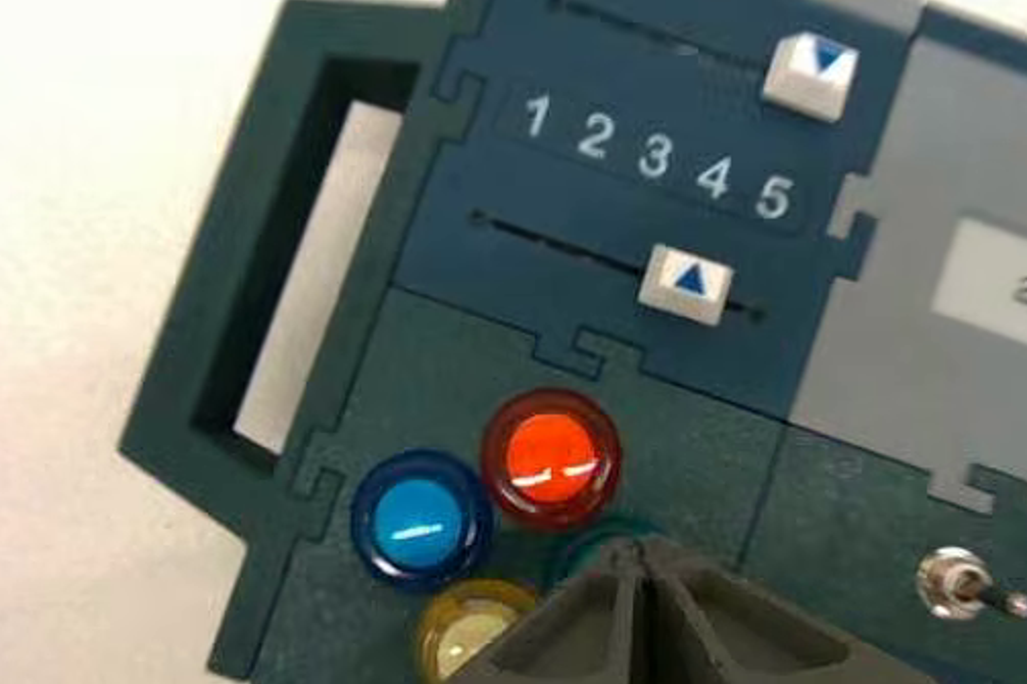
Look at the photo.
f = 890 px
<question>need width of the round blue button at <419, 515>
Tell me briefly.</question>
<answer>It's about 1.9 cm across.</answer>
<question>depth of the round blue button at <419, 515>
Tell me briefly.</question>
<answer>Estimated at 19.7 cm.</answer>
